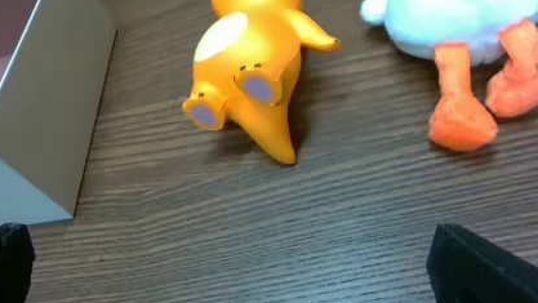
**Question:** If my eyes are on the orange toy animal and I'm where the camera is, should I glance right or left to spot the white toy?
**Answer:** Right.

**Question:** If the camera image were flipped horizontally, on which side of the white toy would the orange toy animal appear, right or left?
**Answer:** Right.

